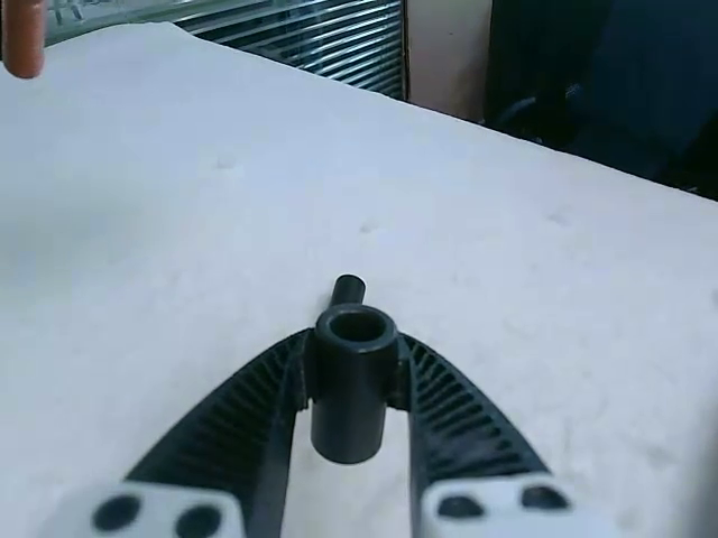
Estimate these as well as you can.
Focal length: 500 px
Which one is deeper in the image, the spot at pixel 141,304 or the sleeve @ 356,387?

The spot at pixel 141,304 is farther.

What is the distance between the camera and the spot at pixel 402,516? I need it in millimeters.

Estimated at 201 millimeters.

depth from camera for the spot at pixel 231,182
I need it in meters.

The depth is 0.393 meters.

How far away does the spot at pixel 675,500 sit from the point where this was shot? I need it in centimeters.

Roughly 21.0 centimeters.

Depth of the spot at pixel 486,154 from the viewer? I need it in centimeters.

That's 44.5 centimeters.

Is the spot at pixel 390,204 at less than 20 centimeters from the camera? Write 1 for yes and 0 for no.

0

